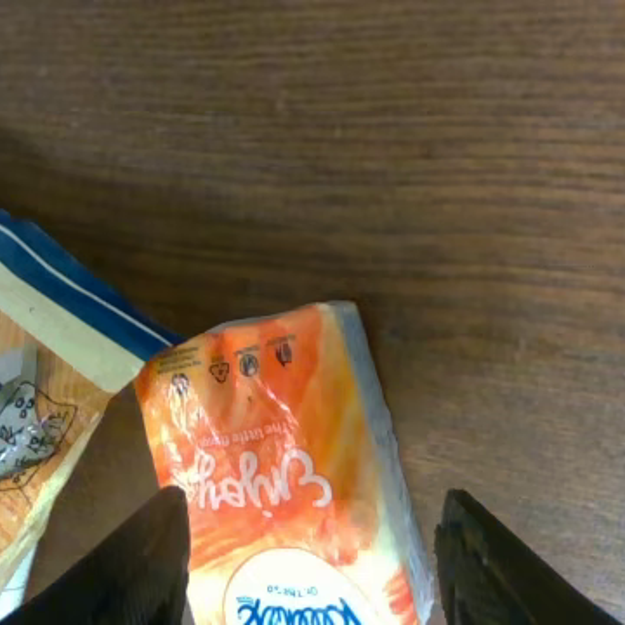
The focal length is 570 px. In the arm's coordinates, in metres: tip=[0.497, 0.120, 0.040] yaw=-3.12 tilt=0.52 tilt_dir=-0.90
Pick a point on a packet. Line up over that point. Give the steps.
Packet: pixel (259, 396)
Where the gripper would land: (341, 481)
Error right in the picture ≈ -0.017 m
Error up in the picture ≈ 0.016 m
Picture right, in the arm's axes = (cos(yaw), sin(yaw)) = (cos(-3.12), sin(-3.12)) = (-1.000, -0.022)
Picture up, in the arm's axes = (-sin(yaw), cos(yaw)) = (0.022, -1.000)
Move = error right × picture right + error up × picture up = -0.017 × (-1.000, -0.022) + 0.016 × (0.022, -1.000) = (0.017, -0.016) m
Goal = tip + move = (0.497, 0.120) + (0.017, -0.016) = (0.514, 0.104) m
Length of the move = √(0.017² + (-0.016)²) = 0.023 m
Lined up to begin with (within 0.02 m)? 0.023 ≥ 0.02, so no
